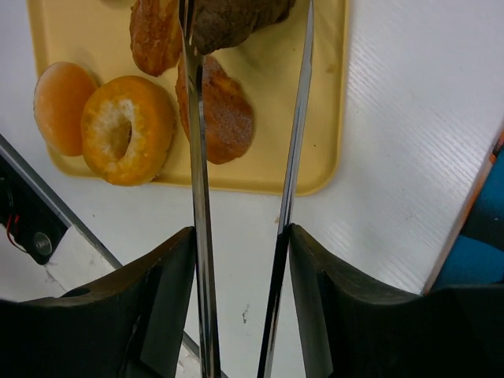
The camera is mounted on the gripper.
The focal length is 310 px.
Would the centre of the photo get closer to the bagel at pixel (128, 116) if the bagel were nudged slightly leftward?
no
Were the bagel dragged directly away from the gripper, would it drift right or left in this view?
left
